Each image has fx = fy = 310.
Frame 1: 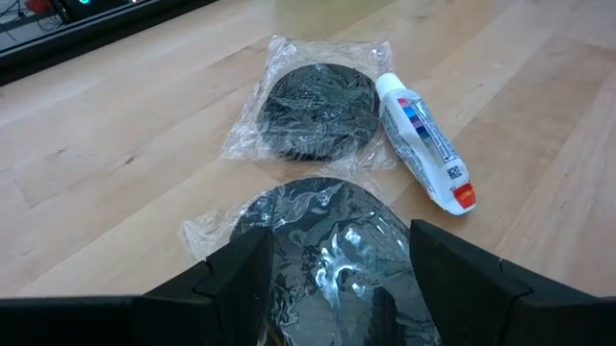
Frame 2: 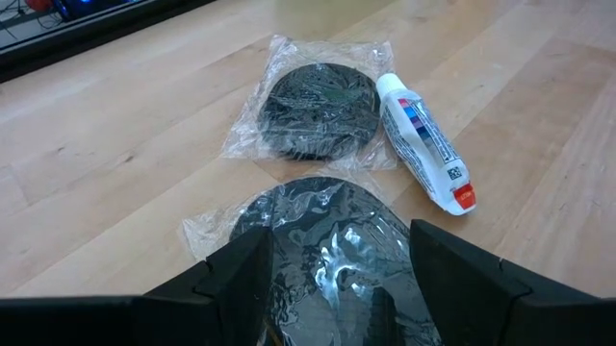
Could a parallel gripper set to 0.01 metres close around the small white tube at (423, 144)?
no

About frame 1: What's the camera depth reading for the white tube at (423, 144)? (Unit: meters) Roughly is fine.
0.14

